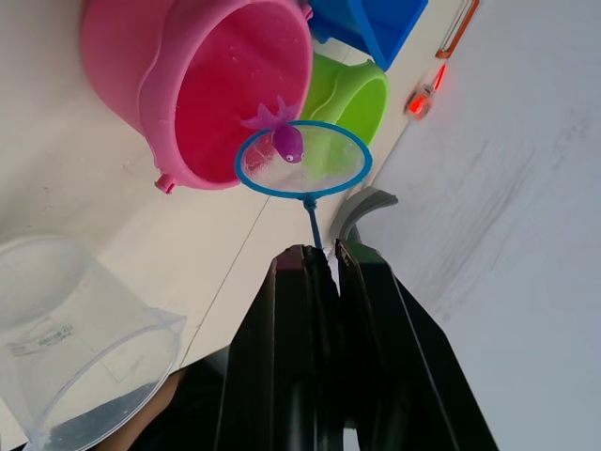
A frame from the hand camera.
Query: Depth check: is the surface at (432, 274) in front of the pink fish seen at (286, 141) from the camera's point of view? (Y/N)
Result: N.
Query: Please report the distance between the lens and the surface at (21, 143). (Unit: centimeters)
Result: 20.7 cm.
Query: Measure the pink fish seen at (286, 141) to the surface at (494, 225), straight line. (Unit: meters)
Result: 0.639 m.
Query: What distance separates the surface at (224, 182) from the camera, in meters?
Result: 0.194 m.
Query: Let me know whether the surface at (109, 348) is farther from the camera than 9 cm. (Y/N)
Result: Y.
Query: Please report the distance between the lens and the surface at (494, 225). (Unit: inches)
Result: 27.7 in.
